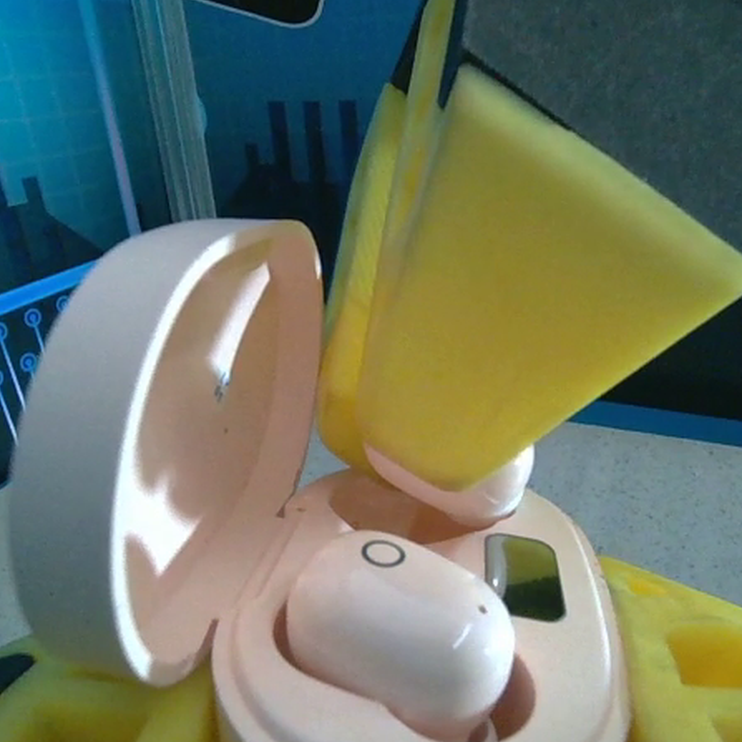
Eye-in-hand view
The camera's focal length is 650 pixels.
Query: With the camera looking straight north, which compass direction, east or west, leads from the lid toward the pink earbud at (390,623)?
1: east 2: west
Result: 1
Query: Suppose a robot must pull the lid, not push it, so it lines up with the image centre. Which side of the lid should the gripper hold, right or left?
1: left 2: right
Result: 2
